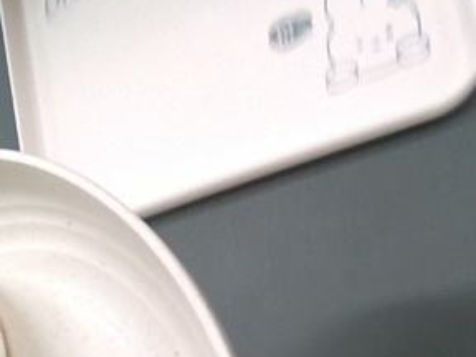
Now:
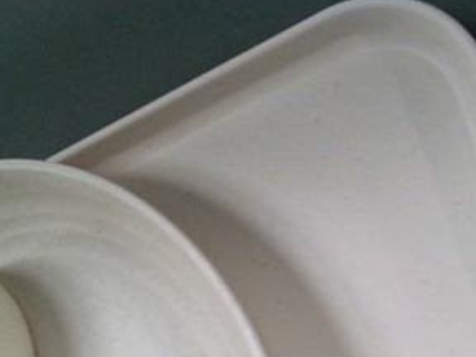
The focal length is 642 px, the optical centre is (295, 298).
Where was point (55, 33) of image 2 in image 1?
out of view
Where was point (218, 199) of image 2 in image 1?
out of view
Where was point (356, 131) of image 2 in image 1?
out of view
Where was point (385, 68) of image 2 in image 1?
out of view
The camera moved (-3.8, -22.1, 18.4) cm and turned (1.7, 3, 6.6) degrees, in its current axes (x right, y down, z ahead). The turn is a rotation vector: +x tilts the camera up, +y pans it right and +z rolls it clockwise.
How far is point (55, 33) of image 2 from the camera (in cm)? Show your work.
Same point in image 1: out of view, so can't triangulate
Depth by eye ~ 22.1 cm
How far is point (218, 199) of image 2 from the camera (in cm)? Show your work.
Same point in image 1: out of view, so can't triangulate
Depth by eye ~ 19.6 cm
